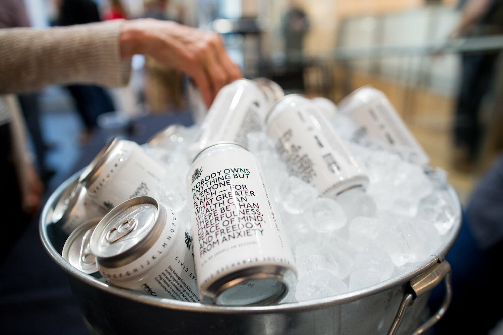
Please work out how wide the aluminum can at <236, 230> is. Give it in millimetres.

It measures about 62 mm.

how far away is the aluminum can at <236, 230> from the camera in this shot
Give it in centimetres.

Close to 25.2 cm.

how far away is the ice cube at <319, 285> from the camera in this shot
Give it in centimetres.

Approximately 28.9 cm.

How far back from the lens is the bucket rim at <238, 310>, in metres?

About 0.236 m.

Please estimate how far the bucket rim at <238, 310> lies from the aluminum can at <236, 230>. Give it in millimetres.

Just about 50 mm.

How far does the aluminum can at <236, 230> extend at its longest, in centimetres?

close to 11.5 cm

